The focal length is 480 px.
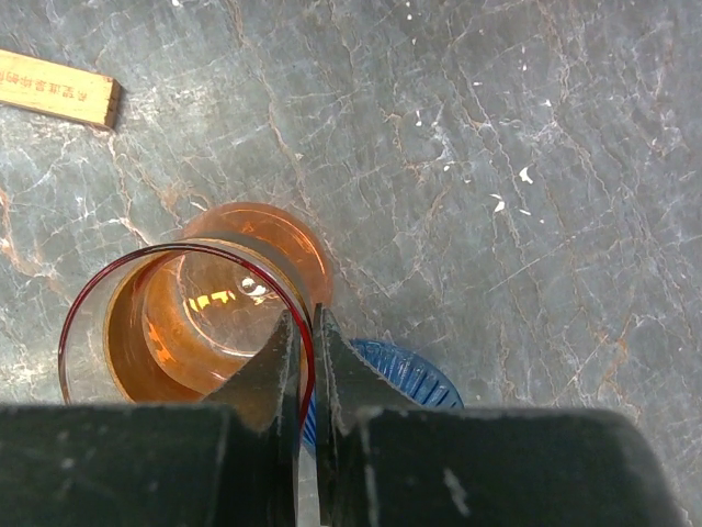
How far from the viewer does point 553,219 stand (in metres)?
0.31

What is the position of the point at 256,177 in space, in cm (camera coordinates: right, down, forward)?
(-5.5, -4.9, 26.9)

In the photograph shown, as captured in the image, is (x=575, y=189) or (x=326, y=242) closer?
(x=326, y=242)

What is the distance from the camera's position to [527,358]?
1.041 ft

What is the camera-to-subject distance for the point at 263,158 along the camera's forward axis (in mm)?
269

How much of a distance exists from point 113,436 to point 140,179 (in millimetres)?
253

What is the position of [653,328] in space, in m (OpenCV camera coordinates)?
(0.203, 0.044, 0.335)

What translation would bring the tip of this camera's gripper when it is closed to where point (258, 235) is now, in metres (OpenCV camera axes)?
(-0.036, -0.032, 0.100)

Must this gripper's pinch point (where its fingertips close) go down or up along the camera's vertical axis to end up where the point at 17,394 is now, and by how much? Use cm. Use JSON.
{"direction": "down", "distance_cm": 5.7}

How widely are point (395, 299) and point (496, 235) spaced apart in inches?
2.97

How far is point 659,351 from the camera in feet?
1.11

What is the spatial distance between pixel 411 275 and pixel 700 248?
203mm

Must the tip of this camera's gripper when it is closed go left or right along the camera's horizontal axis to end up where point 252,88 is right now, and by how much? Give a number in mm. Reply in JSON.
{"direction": "left", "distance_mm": 42}

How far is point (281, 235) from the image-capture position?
25.6 centimetres

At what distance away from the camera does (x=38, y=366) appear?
9.93 inches

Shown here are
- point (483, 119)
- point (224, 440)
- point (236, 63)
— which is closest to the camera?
point (224, 440)

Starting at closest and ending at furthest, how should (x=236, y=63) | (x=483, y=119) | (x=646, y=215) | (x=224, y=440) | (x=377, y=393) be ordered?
(x=224, y=440) → (x=377, y=393) → (x=236, y=63) → (x=483, y=119) → (x=646, y=215)

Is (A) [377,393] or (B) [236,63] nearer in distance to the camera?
(A) [377,393]

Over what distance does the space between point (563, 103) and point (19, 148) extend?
0.32 metres

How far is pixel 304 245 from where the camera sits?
0.27 metres

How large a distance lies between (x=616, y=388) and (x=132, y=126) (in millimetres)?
350

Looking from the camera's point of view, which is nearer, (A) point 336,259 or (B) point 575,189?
(A) point 336,259

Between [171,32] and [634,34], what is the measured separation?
0.925ft

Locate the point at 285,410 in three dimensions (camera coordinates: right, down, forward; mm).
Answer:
(-10, 22, 72)

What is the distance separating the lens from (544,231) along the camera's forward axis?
31.1 centimetres

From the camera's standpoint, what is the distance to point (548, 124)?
30.4cm

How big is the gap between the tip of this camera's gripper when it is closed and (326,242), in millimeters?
136
